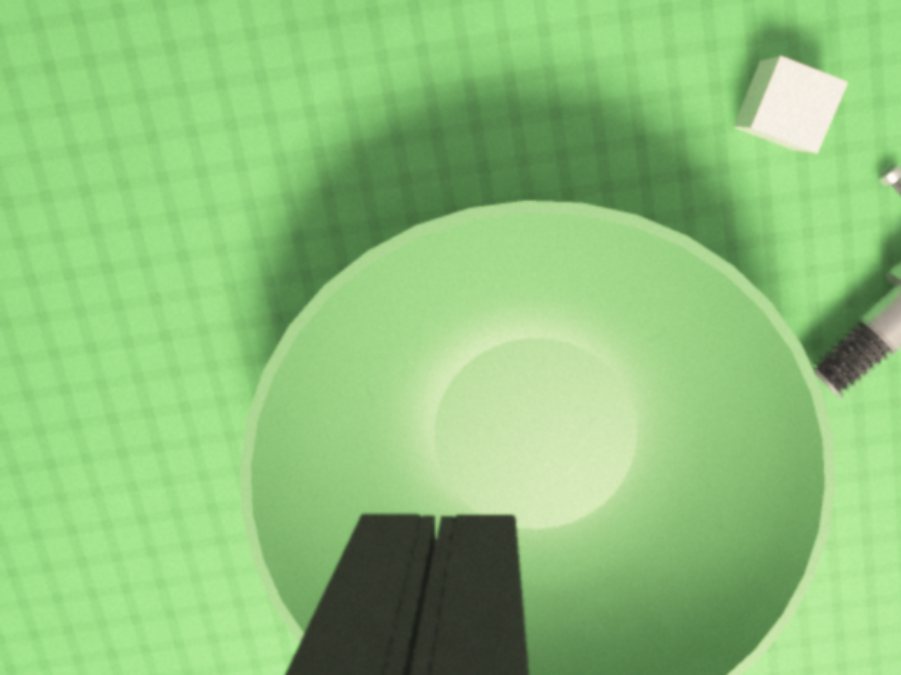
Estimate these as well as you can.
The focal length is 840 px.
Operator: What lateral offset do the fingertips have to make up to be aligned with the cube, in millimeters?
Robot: My estimate is 89 millimeters to the right.
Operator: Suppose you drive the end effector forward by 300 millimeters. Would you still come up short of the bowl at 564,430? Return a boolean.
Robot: false
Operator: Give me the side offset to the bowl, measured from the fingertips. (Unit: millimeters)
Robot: Approximately 26 millimeters to the right.
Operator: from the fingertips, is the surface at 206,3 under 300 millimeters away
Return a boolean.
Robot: true
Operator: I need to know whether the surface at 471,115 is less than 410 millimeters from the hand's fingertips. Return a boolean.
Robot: true
